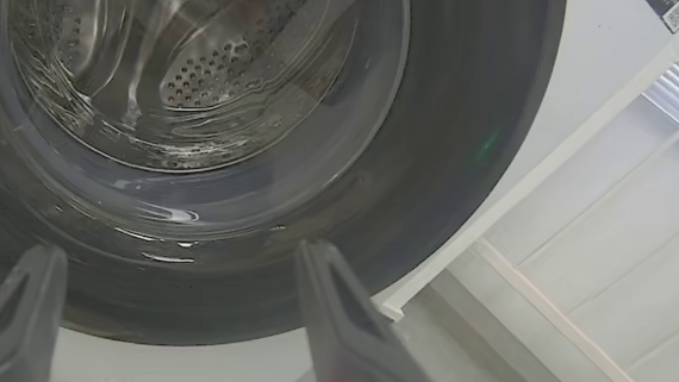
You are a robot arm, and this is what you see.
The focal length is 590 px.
* **range the door at pixel (186, 47) to point (203, 160):** 103 mm
* **Euclidean point (598, 187)–point (672, 25):** 1536 mm
* **viewer distance to the door at pixel (186, 47):** 445 mm
* **point (13, 69) depth (from camera):** 399 mm
* **measured depth of point (598, 187):** 1959 mm
* **distance from camera to point (106, 277):** 449 mm
* **sensor-to-point (81, 330) distance:** 461 mm
* **distance point (13, 69) to point (81, 330):** 222 mm
